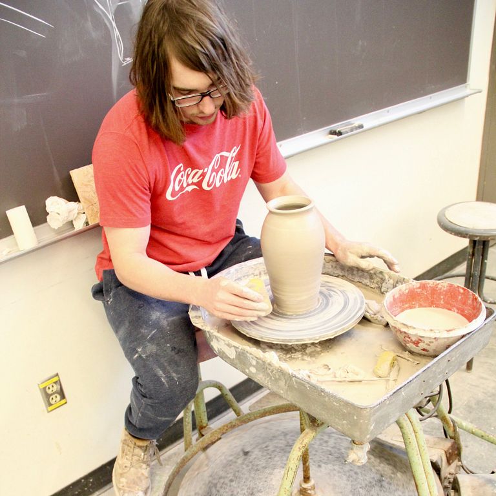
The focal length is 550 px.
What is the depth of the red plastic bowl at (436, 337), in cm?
112.6
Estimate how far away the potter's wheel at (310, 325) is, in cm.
116.3
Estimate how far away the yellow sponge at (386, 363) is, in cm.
105.4
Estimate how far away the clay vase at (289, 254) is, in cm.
116.5
